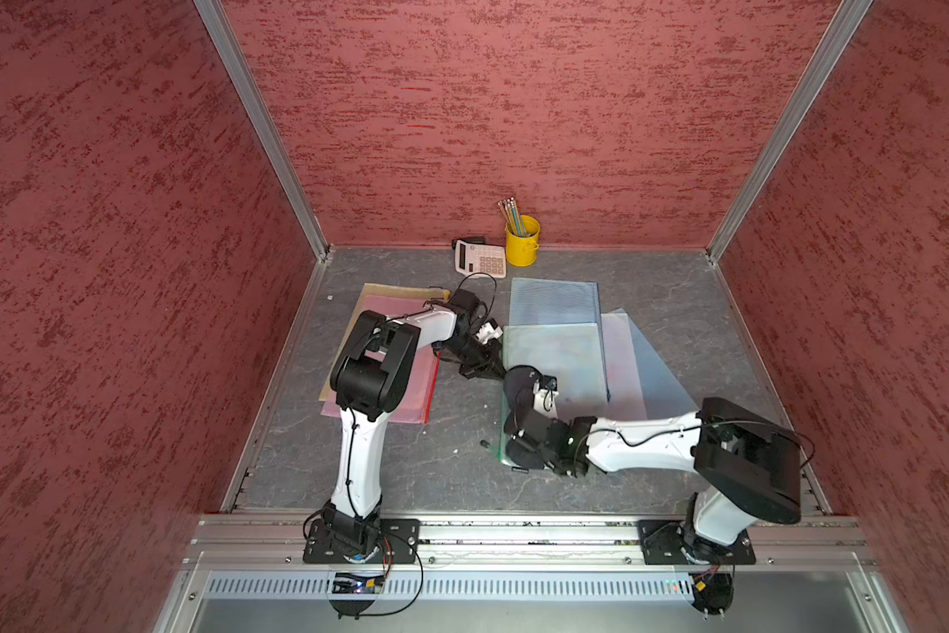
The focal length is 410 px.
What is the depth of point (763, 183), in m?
1.053
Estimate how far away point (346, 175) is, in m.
1.071
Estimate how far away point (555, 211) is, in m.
1.151
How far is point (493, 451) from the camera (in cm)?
86.1
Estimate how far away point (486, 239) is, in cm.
124.3
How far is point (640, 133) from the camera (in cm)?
97.3
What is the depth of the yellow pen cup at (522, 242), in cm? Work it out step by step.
Edge pixels: (522, 216), (522, 267)
Real span ≈ 14.8 cm
Span in the image = 267 − 216 = 51 px
Distance = focal length × real span / span in the image = 410 × 14.8 / 51 = 119.0 cm
